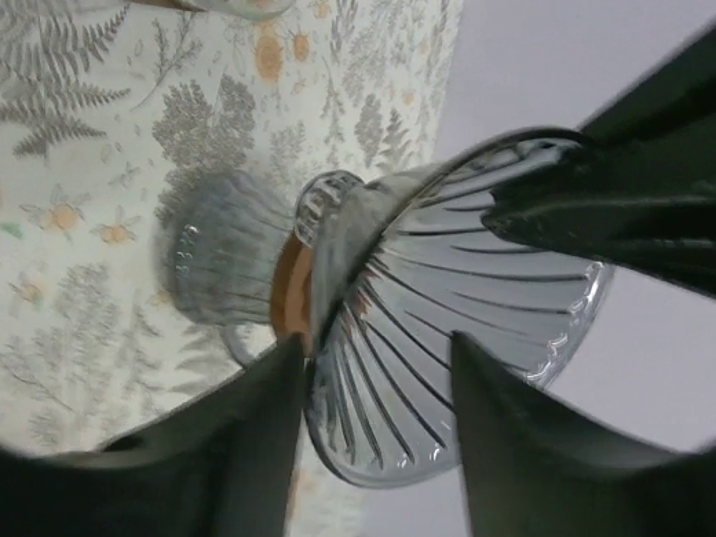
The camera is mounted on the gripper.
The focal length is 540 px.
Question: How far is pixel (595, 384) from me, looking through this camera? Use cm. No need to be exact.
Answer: The camera is 66 cm from pixel (595, 384).

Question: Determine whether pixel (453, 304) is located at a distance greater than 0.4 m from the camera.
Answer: no

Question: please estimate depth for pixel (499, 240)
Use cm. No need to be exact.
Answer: 17 cm from the camera.

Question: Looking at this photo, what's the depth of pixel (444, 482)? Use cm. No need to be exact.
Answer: About 79 cm from the camera.

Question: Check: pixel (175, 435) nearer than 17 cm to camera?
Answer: yes

